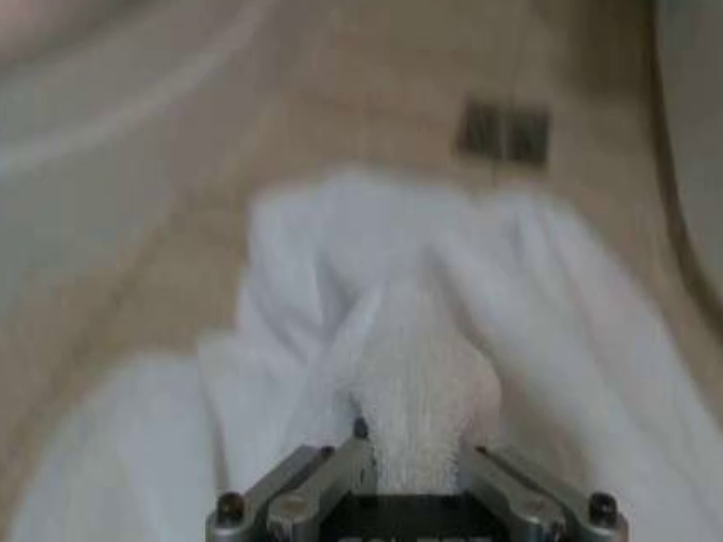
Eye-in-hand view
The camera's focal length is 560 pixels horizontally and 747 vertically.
### What's the z-distance of pixel (554, 378) from the camera?
A. 0.744m
B. 0.529m
C. 0.377m
D. 0.268m
D. 0.268m

### Pixel (554, 378) and pixel (123, 248): distance?
A. 0.203m
B. 0.101m
C. 0.051m
D. 0.407m
D. 0.407m

### Estimate how far from the lens pixel (636, 57) is.
A. 1.019m
B. 0.635m
B. 0.635m

### Depth to pixel (98, 347), please.
A. 0.453m
B. 0.260m
C. 0.791m
A. 0.453m

### What is the direct line distance between pixel (98, 347) and pixel (636, 57)?
A. 0.905m
B. 1.968m
C. 1.335m
D. 0.614m
D. 0.614m

### distance from camera to pixel (272, 137)?
A. 0.990m
B. 0.362m
C. 0.599m
C. 0.599m

### In terms of depth, which comes first from the camera: pixel (518, 33) or pixel (436, 455)?
A. pixel (436, 455)
B. pixel (518, 33)
A. pixel (436, 455)

### Find the distance between pixel (123, 248) and the camera.
A. 0.185m
B. 0.310m
C. 0.518m
D. 0.111m
C. 0.518m

